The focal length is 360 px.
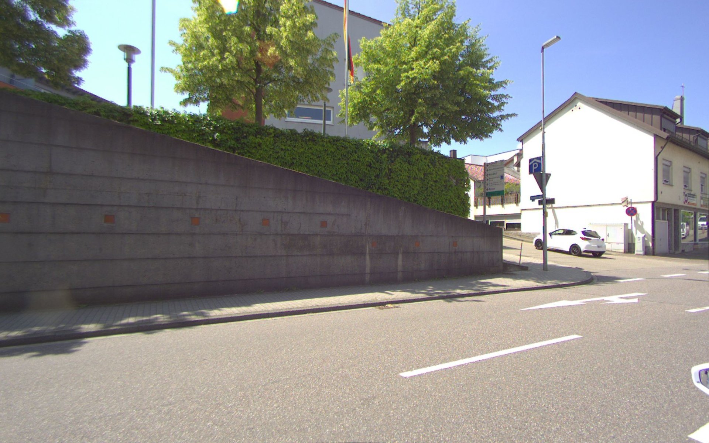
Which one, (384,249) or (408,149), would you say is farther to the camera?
(408,149)

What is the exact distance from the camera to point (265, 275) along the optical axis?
846 centimetres

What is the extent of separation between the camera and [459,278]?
10.6m

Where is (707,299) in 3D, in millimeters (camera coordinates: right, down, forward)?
(7595, 1562, 7884)

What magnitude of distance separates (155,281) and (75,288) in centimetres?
128

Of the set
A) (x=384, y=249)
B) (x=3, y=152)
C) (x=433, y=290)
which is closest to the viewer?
(x=3, y=152)

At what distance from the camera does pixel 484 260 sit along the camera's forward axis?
12.2 metres

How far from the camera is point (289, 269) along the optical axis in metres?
8.74

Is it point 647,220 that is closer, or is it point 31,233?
point 31,233

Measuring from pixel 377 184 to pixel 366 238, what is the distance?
11.1 feet

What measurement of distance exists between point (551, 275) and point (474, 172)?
25.0 metres

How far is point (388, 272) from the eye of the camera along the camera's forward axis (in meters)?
10.2

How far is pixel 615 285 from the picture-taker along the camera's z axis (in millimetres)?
10279

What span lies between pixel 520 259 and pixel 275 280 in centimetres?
1164

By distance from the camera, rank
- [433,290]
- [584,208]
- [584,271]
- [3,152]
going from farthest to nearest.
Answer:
[584,208]
[584,271]
[433,290]
[3,152]

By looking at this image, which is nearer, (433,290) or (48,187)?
(48,187)

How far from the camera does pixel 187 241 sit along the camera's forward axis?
7624mm

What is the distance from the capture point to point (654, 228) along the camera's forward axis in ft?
76.5

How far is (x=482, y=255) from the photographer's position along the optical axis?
12103 mm

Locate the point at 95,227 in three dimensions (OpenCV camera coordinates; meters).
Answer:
(-4.96, 0.05, 6.89)

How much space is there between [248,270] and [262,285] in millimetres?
499

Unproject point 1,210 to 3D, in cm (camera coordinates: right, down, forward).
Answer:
(-609, -22, 623)

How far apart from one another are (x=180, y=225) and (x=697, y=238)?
36436 millimetres
